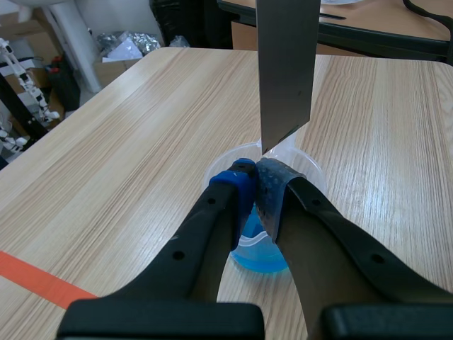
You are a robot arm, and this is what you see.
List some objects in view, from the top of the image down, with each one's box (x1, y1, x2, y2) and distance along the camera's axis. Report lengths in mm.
- cardboard box: [0, 8, 62, 64]; 1957 mm
- silver plastic bag: [96, 31, 161, 55]; 2075 mm
- cardboard box: [93, 59, 139, 87]; 2035 mm
- clear plastic cup: [202, 134, 326, 273]; 215 mm

